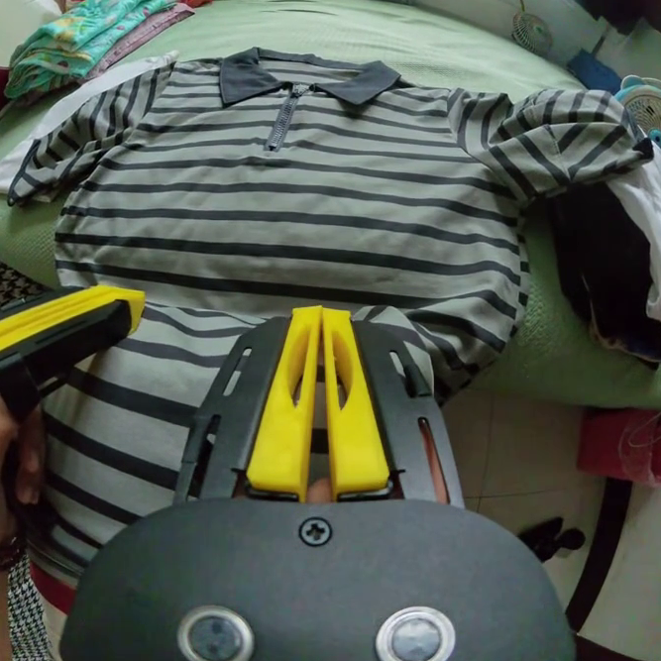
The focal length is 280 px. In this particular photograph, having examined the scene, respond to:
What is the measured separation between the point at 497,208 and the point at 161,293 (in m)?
0.36

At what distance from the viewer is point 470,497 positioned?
0.61 m

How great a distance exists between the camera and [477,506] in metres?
0.60

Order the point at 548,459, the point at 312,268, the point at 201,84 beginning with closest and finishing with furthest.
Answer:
the point at 312,268, the point at 201,84, the point at 548,459

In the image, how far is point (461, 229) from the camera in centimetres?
24.1

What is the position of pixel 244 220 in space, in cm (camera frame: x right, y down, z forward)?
(-8.1, -10.3, 23.9)

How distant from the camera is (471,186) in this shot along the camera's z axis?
24.4 cm

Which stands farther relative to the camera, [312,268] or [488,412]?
[488,412]

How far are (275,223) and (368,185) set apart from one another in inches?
3.89

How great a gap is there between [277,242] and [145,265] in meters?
0.14

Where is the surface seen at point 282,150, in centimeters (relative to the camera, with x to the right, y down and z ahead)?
(-5.1, -19.4, 25.7)

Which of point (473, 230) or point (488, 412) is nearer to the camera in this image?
point (473, 230)

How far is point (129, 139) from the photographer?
25.1 centimetres

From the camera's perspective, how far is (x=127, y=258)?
239 millimetres

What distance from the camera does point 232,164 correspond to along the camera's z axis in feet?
0.82

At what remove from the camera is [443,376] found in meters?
0.22

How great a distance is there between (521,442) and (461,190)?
29.41 inches

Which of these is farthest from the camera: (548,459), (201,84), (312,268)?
(548,459)

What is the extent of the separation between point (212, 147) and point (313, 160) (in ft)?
0.40

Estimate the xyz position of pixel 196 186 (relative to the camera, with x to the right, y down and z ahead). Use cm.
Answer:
(-14.0, -15.0, 24.6)

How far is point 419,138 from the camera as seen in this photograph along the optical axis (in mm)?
272

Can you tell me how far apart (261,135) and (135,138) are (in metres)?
0.18

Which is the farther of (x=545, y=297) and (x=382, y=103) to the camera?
(x=382, y=103)
